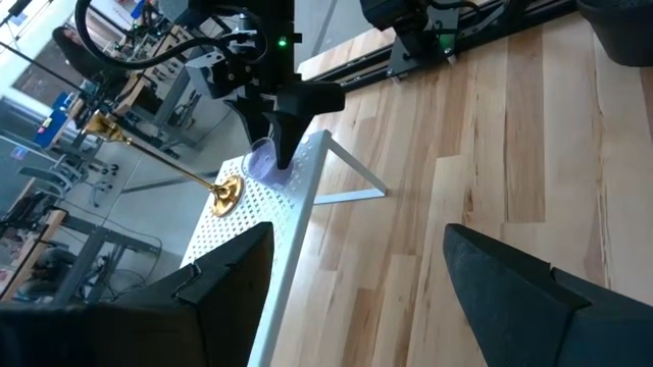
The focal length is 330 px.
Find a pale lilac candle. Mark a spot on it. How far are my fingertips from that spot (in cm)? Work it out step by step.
Where the fingertips would meet: pixel (359, 243), depth: about 11.0 cm
Pale lilac candle: pixel (259, 162), depth: about 40.0 cm
Forward = object depth - fingertip depth = 40.0 - 11.0 = 29.0 cm
Right of the fingertips: about -9.4 cm
Down from the fingertips: about -4.7 cm
Total distance = sqrt(forward^2 + right^2 + down^2) = sqrt(29.0^2 + (-9.4)^2 + (-4.7)^2) = 30.8 cm
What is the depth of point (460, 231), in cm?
9.8
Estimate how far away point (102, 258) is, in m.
3.02
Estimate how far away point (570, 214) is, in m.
0.33
